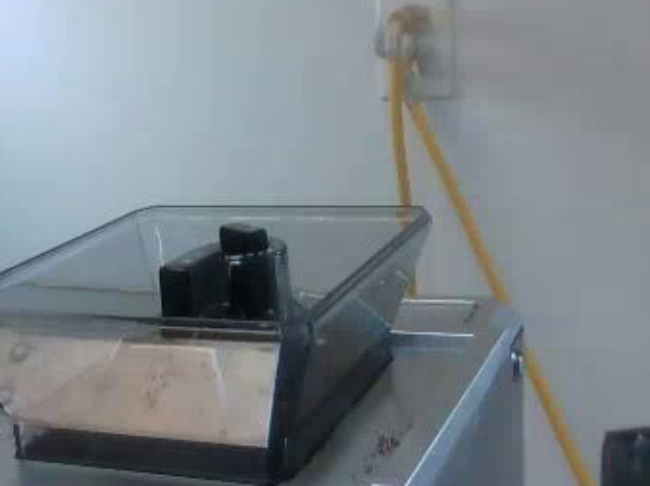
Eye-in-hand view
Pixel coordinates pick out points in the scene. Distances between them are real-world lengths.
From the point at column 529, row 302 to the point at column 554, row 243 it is 0.07 m.
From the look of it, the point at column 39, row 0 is 1.31 m from the camera.
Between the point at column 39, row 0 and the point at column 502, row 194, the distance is 0.56 m.
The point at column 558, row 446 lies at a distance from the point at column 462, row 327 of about 0.78 m.
